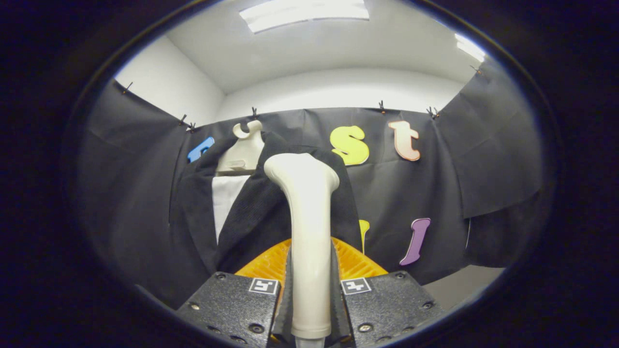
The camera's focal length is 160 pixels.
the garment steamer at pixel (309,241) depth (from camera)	103 mm
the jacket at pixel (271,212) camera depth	216 mm
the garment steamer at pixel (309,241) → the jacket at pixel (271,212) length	128 mm
